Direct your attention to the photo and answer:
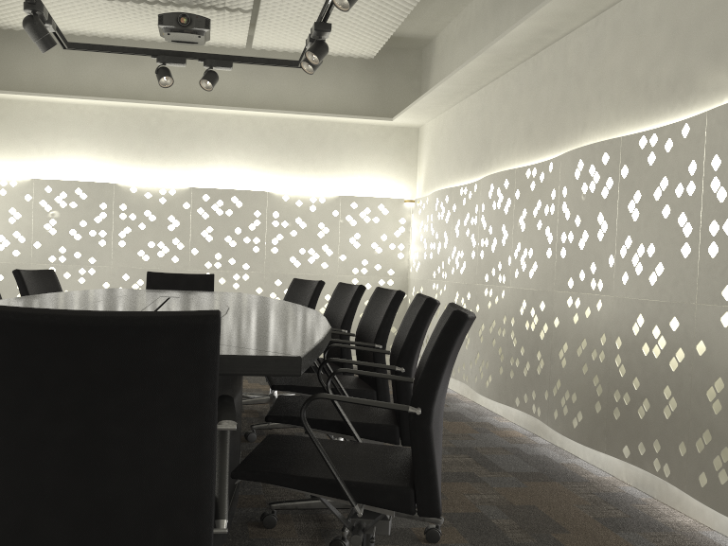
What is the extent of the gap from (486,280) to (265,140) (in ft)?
8.60

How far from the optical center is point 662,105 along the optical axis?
3285mm

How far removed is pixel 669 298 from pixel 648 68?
99cm

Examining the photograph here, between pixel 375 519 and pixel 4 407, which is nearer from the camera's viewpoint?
pixel 4 407

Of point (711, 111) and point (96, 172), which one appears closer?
point (711, 111)

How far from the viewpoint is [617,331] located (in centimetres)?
339

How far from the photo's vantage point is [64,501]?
1395mm

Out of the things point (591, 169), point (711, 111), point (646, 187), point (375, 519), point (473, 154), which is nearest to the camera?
point (375, 519)

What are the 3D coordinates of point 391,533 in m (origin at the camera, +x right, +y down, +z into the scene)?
(0.09, 0.82, 2.63)

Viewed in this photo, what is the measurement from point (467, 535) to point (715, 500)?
80cm

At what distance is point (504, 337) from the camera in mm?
4688

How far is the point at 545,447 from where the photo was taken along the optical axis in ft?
13.3

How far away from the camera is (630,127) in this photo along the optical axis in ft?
11.6

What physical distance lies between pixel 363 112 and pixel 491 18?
73.7 inches

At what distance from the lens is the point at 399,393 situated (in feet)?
8.13

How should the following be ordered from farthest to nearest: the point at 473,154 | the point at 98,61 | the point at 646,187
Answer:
the point at 98,61
the point at 473,154
the point at 646,187

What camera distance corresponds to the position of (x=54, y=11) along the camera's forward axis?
18.9 feet

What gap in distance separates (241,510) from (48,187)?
4.55 m

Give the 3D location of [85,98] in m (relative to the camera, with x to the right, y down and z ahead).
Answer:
(-2.11, -1.32, 6.39)

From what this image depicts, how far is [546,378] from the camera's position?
13.4 ft

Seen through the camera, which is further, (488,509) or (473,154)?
(473,154)

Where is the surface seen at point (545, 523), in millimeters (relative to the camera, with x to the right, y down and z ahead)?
(610, 842, 2801)

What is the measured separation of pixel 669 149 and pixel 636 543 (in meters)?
1.48
